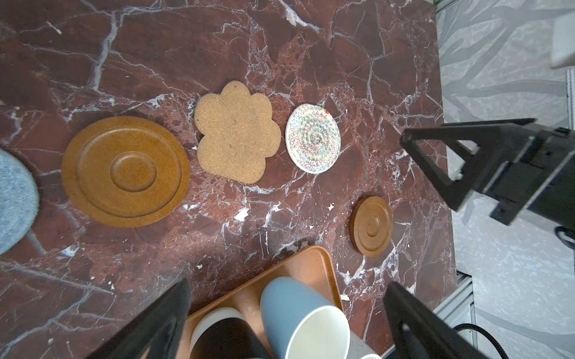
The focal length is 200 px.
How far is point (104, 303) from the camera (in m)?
0.212
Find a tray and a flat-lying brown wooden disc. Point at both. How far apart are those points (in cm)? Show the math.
Tray: at (308, 266), depth ≈ 32.6 cm
Flat-lying brown wooden disc: at (124, 162), depth ≈ 21.3 cm
Offset in the image plane ≈ 25.4 cm
Depth offset = 32.6 − 21.3 = 11.3 cm
Distance = √(offset in the image plane² + depth offset²) = √(25.4² + 11.3²) = 27.8 cm
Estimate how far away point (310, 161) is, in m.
0.324
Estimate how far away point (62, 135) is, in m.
0.197
